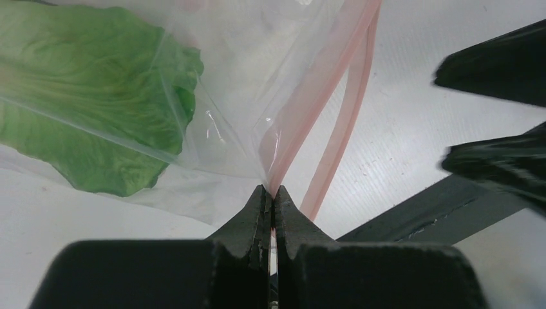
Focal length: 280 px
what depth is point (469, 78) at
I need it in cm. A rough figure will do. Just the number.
12

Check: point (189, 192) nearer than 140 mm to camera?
Nope.

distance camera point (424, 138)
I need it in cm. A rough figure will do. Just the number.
32

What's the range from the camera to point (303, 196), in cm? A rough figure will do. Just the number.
34

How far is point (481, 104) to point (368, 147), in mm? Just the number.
134

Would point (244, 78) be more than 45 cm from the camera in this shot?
Nope.

